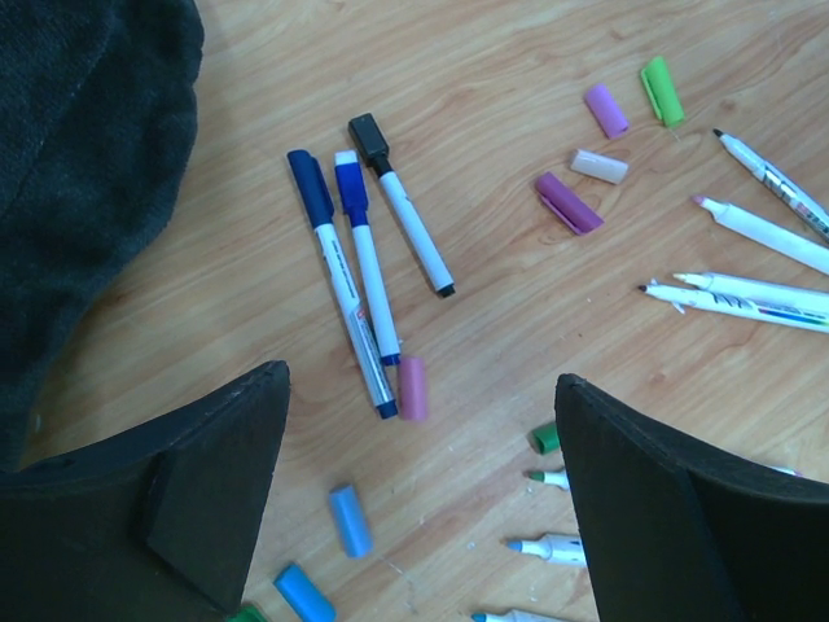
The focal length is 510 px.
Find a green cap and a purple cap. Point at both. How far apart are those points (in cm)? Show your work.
Green cap: pixel (657, 80), depth ~ 29.9 cm
Purple cap: pixel (600, 100), depth ~ 29.1 cm
Offset in the image plane ~ 4.1 cm
Depth offset = 29.9 - 29.1 = 0.8 cm
Distance = sqrt(offset in the image plane**2 + depth offset**2) = sqrt(4.1**2 + 0.8**2) = 4.2 cm
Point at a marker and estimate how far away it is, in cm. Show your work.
Location: (306, 169)
Opposite edges: (299, 151), (391, 417)
Size in pixels = sqrt((391 - 299)**2 + (417 - 151)**2) = 281 px
Actual size ~ 14.0 cm
Depth = focal length * actual size / size in pixels = 510 * 14.0 / 281 = 25.4 cm
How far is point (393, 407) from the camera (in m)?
0.24
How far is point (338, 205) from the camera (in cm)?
26.5
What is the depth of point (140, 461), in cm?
7.5
